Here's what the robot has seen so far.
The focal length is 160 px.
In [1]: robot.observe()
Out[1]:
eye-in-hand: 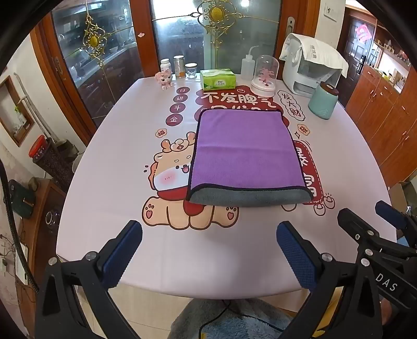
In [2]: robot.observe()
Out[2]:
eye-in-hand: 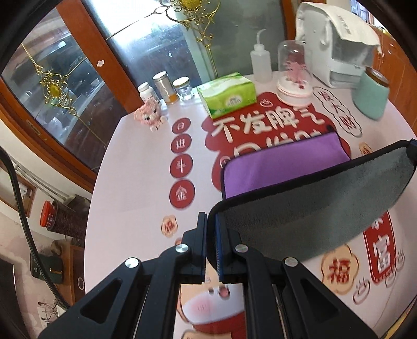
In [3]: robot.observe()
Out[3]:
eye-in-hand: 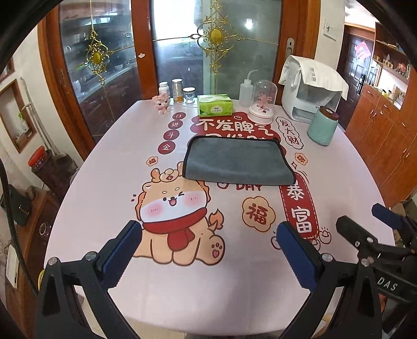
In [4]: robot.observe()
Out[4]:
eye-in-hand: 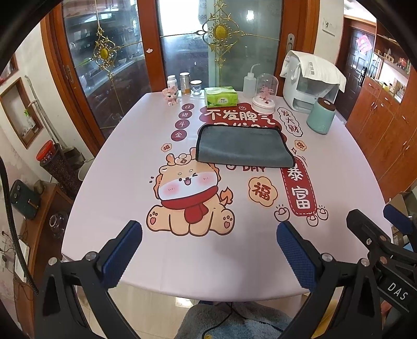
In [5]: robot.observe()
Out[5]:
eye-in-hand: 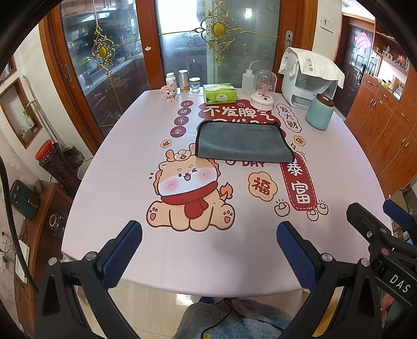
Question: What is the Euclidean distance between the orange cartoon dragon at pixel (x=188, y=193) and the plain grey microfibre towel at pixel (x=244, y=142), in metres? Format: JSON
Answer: {"result_m": 0.237}

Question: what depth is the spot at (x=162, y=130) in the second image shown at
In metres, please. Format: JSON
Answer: {"result_m": 0.438}

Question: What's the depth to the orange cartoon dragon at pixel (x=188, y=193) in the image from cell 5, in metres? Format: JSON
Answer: {"result_m": 0.397}

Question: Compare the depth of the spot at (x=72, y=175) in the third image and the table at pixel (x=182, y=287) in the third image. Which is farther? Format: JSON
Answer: {"result": "spot at (x=72, y=175) in the third image"}

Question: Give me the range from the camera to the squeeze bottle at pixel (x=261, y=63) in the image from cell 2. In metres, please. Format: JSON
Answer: {"result_m": 0.377}

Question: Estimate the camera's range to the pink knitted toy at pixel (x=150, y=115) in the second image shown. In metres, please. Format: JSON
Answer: {"result_m": 0.409}

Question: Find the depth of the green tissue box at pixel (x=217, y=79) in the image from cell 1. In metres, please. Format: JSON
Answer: {"result_m": 0.545}

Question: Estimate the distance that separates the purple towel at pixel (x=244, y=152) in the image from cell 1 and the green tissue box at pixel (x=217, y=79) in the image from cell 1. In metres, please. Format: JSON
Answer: {"result_m": 0.348}

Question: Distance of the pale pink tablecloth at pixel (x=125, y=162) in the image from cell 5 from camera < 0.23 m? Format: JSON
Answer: {"result": false}

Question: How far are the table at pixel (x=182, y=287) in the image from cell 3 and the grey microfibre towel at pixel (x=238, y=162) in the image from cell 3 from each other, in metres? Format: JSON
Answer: {"result_m": 0.336}

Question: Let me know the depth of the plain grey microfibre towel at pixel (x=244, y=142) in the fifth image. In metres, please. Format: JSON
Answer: {"result_m": 0.485}

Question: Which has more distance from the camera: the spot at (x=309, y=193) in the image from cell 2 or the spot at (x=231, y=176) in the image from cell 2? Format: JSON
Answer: {"result": "spot at (x=231, y=176) in the image from cell 2"}

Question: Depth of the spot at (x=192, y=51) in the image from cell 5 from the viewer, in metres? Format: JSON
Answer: {"result_m": 0.634}

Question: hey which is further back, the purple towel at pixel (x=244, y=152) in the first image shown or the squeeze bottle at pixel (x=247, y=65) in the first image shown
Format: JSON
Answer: {"result": "squeeze bottle"}

